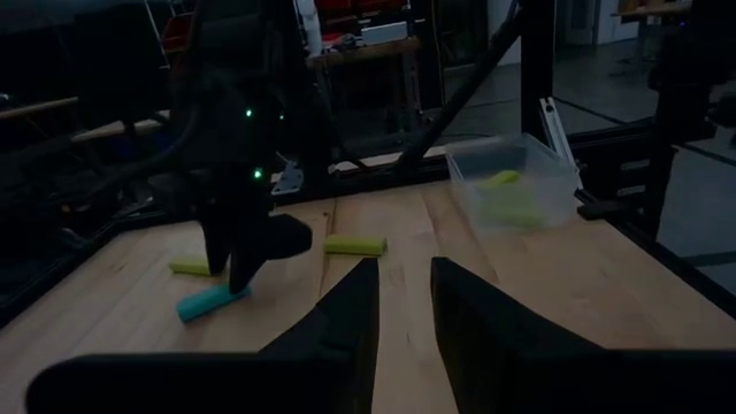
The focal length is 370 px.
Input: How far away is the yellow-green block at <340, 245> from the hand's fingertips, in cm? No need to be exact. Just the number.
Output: 35
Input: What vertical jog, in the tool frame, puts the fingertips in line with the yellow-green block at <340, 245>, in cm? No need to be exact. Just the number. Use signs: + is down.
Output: 14
